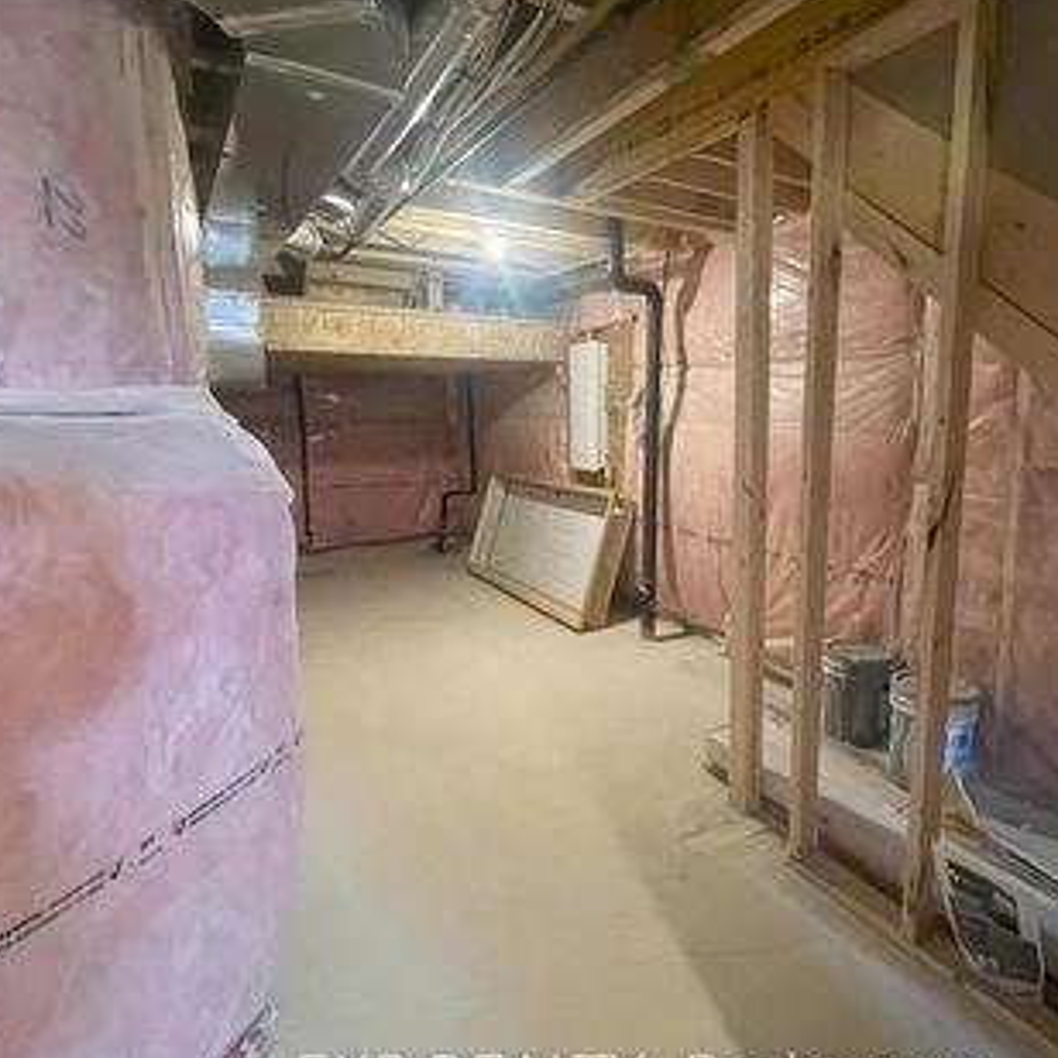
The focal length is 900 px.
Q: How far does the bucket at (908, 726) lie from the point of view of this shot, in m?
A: 2.813 m, roughly.
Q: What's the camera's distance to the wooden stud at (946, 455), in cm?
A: Estimated at 208.7 cm.
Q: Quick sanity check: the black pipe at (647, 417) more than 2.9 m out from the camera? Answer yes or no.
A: yes
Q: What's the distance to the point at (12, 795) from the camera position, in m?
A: It's roughly 1.419 m from the lens.
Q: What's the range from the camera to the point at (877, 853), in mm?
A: Maybe 2495 mm.
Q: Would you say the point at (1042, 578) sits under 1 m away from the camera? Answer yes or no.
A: no
